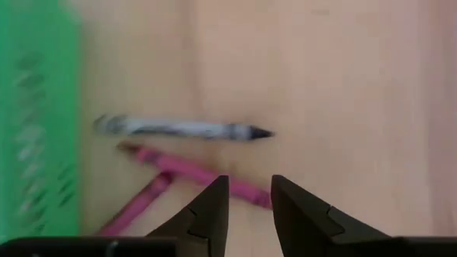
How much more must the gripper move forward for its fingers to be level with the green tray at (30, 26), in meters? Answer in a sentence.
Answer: To be level with the green tray at (30, 26), the gripper must still advance 0.011 meters.
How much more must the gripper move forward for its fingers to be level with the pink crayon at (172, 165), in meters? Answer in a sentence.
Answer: To be level with the pink crayon at (172, 165), the gripper must still advance 0.022 meters.
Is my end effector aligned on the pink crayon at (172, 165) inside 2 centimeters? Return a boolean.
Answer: False
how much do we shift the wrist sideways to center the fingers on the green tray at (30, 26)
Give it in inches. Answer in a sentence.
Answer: The lateral move that lines the hand up with the green tray at (30, 26) is 3.5 inches left.
